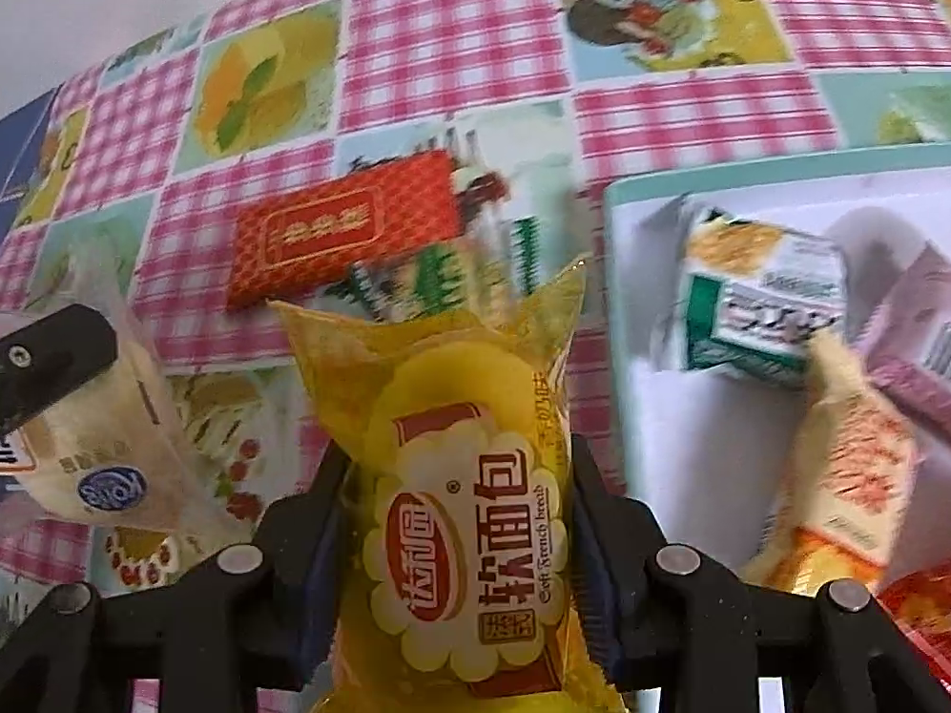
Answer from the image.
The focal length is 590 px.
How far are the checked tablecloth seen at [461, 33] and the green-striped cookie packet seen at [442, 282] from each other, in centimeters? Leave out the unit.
16.6
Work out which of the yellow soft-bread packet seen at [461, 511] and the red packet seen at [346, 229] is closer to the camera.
yellow soft-bread packet
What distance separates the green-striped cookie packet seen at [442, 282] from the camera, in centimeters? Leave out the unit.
21.9
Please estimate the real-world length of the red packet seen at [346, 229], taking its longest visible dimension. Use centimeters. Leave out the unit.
11.2
